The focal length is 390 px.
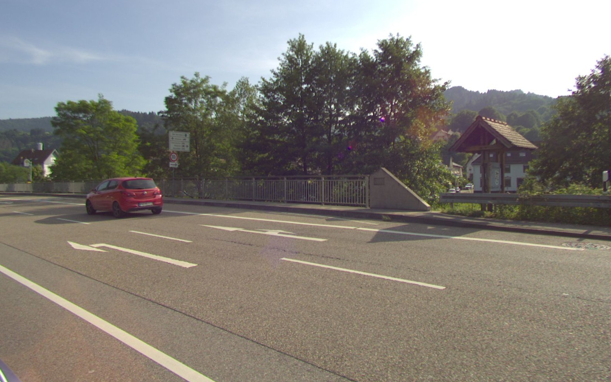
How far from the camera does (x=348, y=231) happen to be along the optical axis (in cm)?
1019

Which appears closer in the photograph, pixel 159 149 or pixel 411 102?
pixel 411 102

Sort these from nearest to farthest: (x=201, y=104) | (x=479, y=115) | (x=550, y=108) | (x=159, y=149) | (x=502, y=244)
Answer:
(x=502, y=244) < (x=479, y=115) < (x=550, y=108) < (x=159, y=149) < (x=201, y=104)

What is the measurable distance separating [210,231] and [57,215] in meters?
9.96

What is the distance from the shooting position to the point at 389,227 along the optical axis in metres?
10.7

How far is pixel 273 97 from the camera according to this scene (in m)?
27.6

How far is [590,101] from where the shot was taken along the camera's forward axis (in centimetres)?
2119

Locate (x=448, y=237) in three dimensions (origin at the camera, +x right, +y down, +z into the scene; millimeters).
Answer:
(3205, 1005, 8822)

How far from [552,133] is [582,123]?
5.25 feet

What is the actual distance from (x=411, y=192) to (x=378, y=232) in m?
3.96

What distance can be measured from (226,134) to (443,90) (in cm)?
1590

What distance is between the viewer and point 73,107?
39.4m

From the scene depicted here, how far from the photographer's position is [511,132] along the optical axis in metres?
12.4

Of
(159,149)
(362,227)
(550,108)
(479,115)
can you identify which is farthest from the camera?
(159,149)

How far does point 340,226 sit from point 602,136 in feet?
69.8

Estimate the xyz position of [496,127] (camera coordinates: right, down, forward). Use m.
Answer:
(5.78, -1.86, 11.74)

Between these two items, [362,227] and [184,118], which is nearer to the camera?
[362,227]

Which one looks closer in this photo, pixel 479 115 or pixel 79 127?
pixel 479 115

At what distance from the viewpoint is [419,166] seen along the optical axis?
23.0m

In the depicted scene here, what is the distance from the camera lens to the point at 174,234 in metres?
10.5

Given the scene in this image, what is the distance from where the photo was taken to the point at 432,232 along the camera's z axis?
952 cm

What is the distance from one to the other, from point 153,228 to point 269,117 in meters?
15.5

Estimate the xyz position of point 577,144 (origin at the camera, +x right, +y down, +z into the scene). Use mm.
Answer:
(14524, -2399, 20731)
